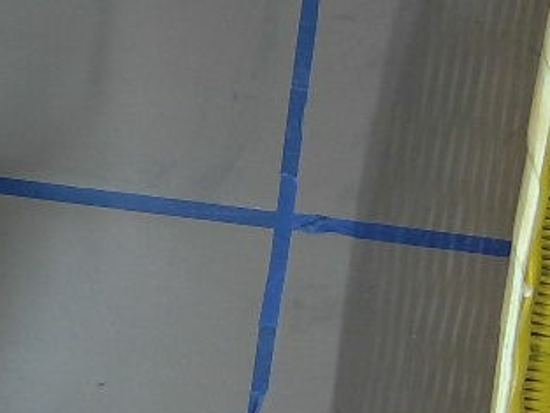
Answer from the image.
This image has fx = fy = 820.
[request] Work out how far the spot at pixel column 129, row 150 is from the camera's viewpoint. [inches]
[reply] approximately 18.1 inches
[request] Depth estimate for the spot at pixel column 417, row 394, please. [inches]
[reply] approximately 19.2 inches
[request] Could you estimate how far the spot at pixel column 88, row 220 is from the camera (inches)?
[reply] approximately 18.2 inches
